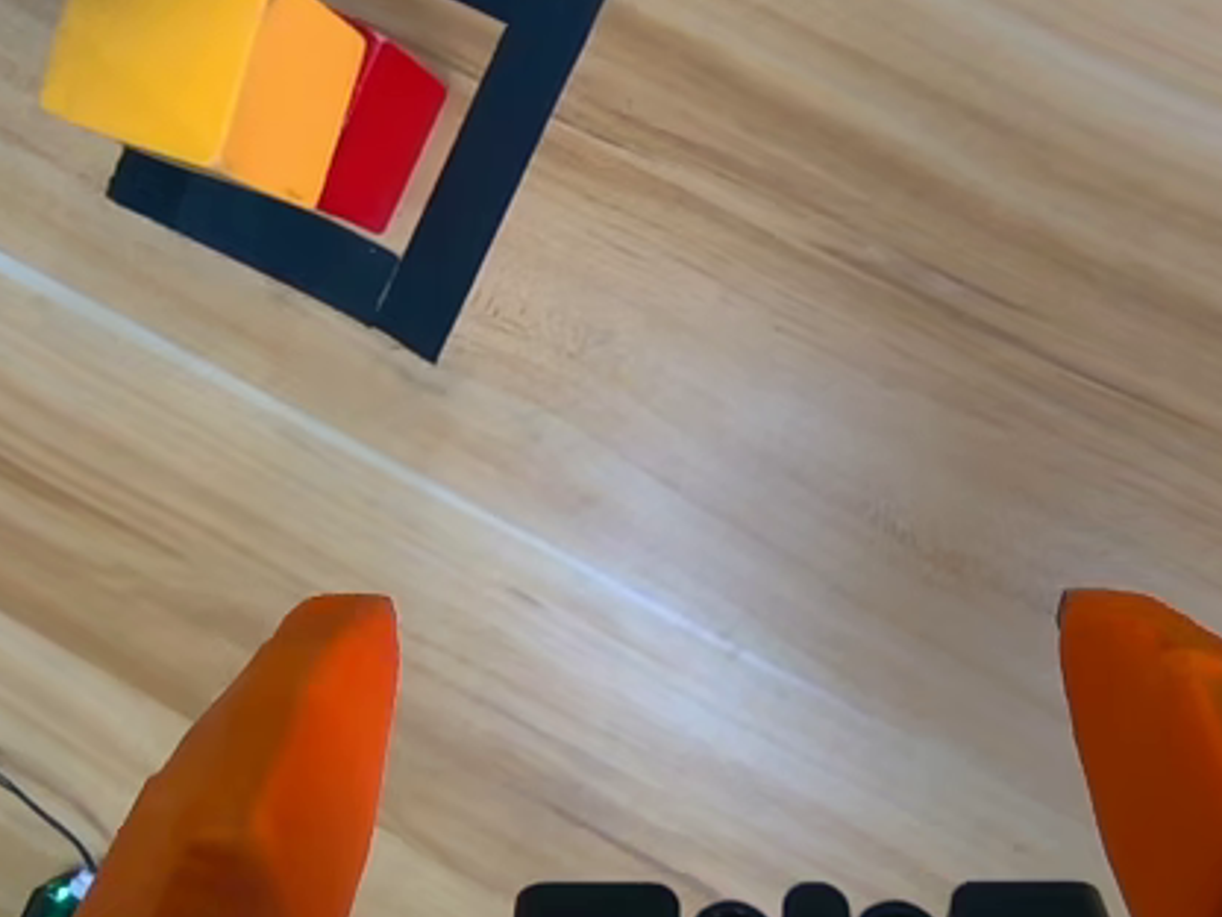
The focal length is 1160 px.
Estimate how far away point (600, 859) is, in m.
0.303
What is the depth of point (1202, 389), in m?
0.266
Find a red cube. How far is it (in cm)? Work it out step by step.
Position in the image: (400, 95)
Edge pixels: (367, 230), (400, 48)
Apparent span = √((400 - 367)² + (230 - 48)²) = 185 px
Real span ≈ 4.4 cm
Distance = focal length × real span / apparent span = 1160 × 4.4 / 185 = 27.6 cm
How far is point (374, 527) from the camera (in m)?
0.302
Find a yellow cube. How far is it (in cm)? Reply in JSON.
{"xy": [198, 57], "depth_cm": 21.0}
